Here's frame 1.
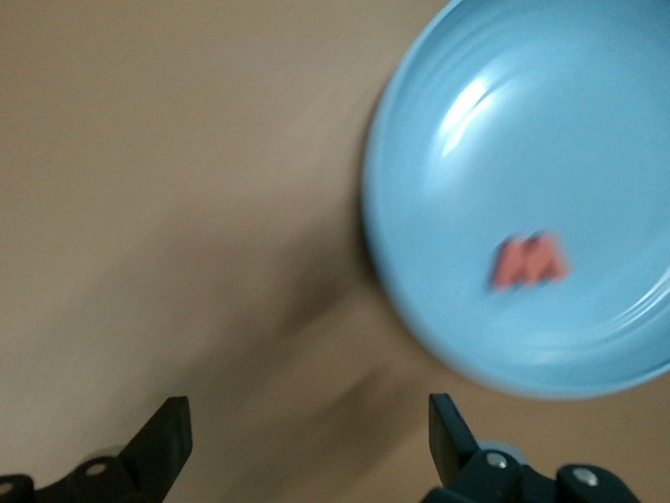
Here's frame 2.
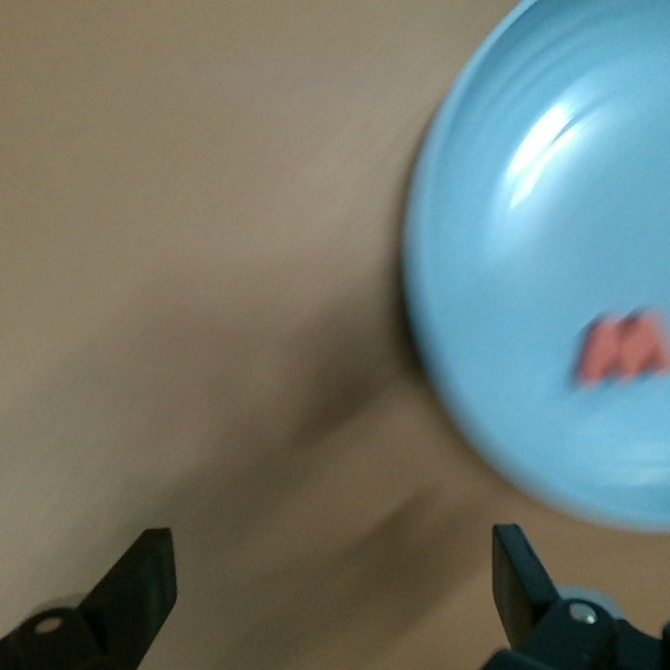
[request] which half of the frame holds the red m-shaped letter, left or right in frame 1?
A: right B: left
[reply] A: right
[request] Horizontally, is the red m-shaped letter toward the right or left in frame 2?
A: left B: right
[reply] B: right
